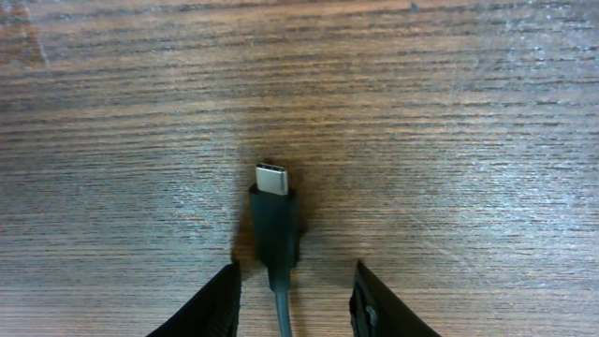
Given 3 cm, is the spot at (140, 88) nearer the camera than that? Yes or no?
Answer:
No.
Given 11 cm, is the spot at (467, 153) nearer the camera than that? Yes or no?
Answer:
Yes.
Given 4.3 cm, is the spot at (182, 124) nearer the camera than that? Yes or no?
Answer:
No.
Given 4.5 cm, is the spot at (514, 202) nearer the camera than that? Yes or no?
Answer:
No.
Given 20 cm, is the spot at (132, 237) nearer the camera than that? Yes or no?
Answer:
Yes.
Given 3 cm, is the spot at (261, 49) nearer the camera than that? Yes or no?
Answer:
No.
